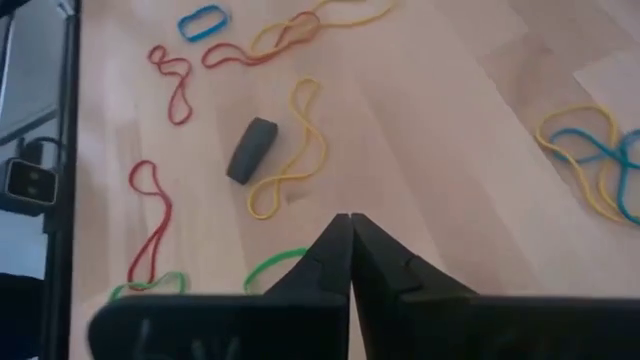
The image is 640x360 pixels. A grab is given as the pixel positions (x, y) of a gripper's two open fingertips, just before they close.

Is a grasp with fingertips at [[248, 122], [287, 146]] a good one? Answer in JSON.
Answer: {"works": true}

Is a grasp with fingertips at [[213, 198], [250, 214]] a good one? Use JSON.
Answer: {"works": false, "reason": "misses"}

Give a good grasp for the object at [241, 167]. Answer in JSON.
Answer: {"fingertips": [[234, 137], [282, 160]]}

